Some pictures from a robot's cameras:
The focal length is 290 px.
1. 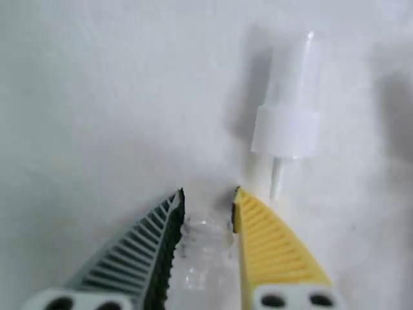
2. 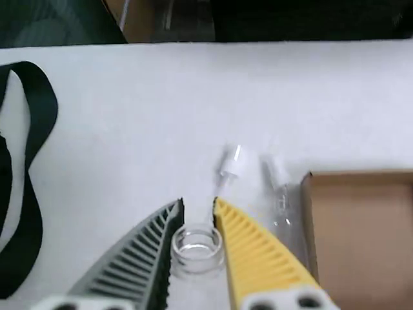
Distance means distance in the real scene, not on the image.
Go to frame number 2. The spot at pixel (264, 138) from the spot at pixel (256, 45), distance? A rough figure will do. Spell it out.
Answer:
five inches
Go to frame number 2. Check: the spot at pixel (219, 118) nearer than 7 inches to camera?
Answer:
nope
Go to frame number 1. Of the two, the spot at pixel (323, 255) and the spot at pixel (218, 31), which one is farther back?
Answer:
the spot at pixel (323, 255)
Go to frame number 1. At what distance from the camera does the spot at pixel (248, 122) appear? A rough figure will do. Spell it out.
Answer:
five inches
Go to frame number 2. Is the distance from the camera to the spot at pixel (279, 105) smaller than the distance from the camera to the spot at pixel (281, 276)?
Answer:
nope
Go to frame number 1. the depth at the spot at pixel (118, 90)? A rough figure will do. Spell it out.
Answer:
five inches
